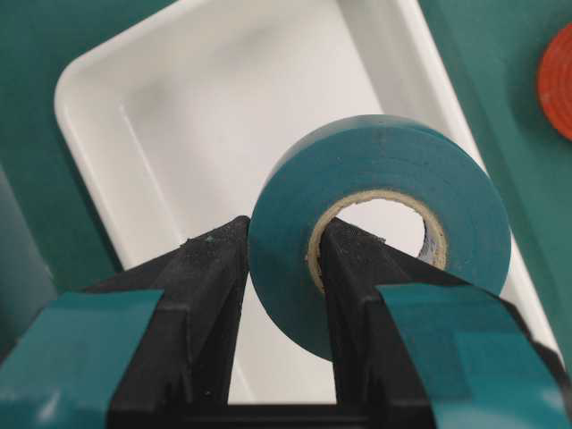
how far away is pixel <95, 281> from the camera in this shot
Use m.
approximately 0.417 m
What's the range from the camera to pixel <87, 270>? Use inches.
approximately 16.4 in
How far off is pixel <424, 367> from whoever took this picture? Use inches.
approximately 3.1 in
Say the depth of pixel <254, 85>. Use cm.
approximately 36.0 cm
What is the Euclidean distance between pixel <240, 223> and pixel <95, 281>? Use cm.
approximately 29.6 cm
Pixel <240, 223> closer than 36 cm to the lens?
yes
